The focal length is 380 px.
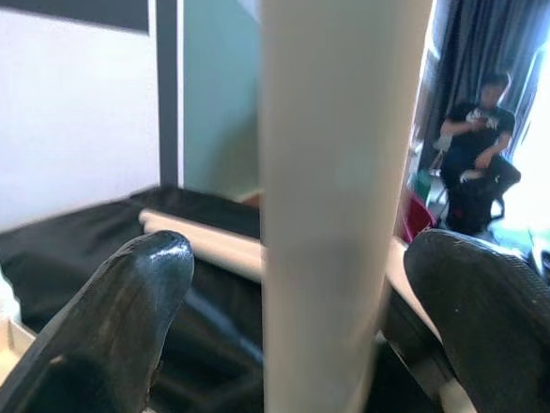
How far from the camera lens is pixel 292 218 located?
0.082 metres

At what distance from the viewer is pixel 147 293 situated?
0.073 metres

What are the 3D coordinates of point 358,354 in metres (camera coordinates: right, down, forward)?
(0.021, 0.038, 0.096)

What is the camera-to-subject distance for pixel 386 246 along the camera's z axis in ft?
0.288

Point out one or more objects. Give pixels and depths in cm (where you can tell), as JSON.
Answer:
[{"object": "leg", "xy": [342, 223], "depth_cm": 8.0}, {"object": "seated person", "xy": [476, 139]}]

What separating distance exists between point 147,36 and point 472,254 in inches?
38.06

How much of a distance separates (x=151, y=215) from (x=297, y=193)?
708 mm

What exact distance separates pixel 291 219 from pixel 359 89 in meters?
0.030

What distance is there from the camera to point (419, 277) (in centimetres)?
9.2

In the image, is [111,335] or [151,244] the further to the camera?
[151,244]

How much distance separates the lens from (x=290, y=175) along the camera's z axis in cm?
7.8

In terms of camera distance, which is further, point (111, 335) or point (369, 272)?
point (369, 272)

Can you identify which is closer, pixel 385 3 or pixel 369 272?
pixel 385 3

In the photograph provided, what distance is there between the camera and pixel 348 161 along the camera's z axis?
0.073m

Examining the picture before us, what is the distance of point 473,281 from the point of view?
7.5 cm

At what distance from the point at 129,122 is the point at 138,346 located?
0.897m

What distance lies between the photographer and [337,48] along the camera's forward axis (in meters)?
0.066

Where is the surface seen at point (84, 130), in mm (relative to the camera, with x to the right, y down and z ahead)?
(-399, -159, 791)
